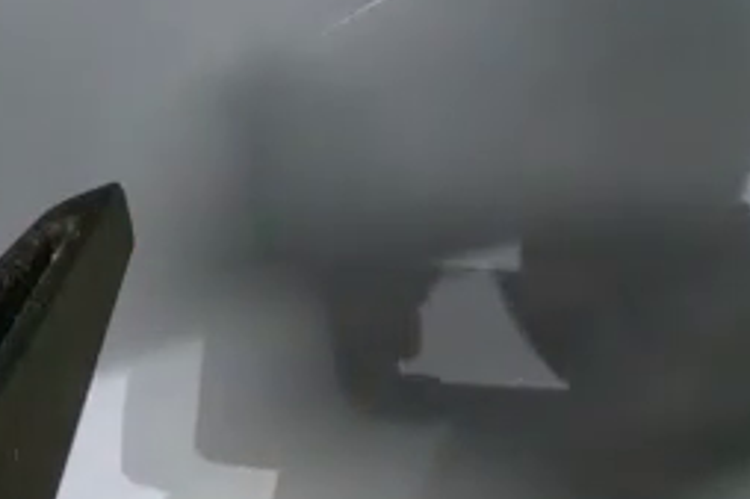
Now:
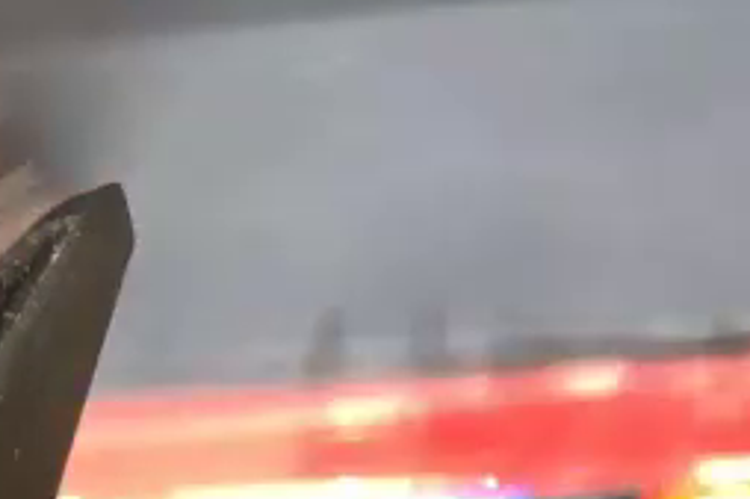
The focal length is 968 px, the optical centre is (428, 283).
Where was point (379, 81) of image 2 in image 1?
out of view
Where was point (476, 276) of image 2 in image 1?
out of view
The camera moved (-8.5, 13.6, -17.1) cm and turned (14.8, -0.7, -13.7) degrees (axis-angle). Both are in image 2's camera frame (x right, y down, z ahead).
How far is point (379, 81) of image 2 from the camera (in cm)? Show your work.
Same point in image 1: out of view, so can't triangulate
Estimated depth ≈ 31.0 cm
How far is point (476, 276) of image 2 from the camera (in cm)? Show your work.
Same point in image 1: out of view, so can't triangulate
Estimated depth ≈ 27.4 cm
